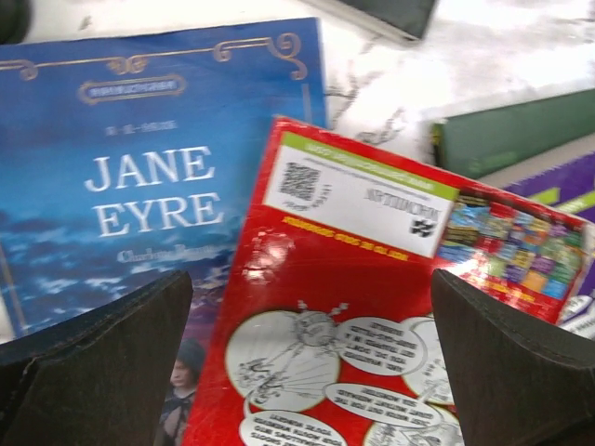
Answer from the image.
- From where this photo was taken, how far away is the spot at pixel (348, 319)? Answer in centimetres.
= 15.7
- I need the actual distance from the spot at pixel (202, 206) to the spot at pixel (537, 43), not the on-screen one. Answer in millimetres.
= 179
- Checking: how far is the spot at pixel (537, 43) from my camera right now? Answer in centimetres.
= 18.9
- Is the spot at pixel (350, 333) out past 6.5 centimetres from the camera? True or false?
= True
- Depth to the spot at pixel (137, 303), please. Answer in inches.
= 4.4
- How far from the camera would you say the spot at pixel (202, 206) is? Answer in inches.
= 6.7
